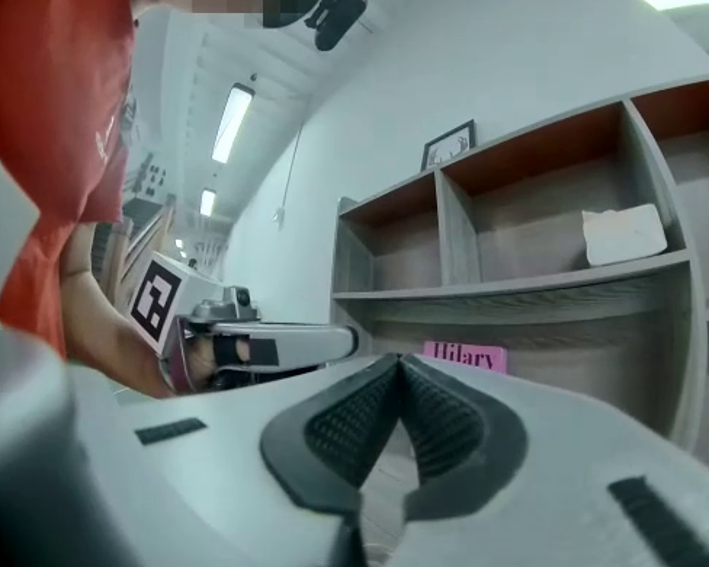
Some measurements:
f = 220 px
Along the camera's viewing axis, the pink book at column 465, row 356 is 36 centimeters out.
Between the spot at column 576, row 218 and the spot at column 285, row 92, the one closer to the camera is the spot at column 576, row 218.
As the crow flies, the pink book at column 465, row 356 to the spot at column 302, row 227 is 101 centimeters.
